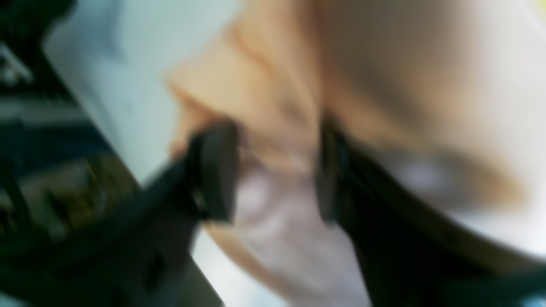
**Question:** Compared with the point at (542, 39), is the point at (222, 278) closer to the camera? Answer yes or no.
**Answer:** No.

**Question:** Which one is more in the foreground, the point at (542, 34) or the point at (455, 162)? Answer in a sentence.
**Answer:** Between the point at (542, 34) and the point at (455, 162), the one more in the foreground is the point at (542, 34).

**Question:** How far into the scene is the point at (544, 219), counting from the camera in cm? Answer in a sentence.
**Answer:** The point at (544, 219) lies at roughly 7 centimeters from the camera.

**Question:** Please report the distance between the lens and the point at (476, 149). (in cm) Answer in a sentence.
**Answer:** From where the picture was taken, the point at (476, 149) is about 8 centimeters away.

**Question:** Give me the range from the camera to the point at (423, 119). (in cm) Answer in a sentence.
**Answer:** The camera sees the point at (423, 119) at a depth of 9 centimeters.

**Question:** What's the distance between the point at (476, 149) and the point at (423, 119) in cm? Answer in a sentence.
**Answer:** The straight-line distance between the point at (476, 149) and the point at (423, 119) is 2 centimeters.

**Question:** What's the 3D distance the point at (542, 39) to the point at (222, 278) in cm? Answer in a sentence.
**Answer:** The Euclidean distance from the point at (542, 39) to the point at (222, 278) measures 22 centimeters.

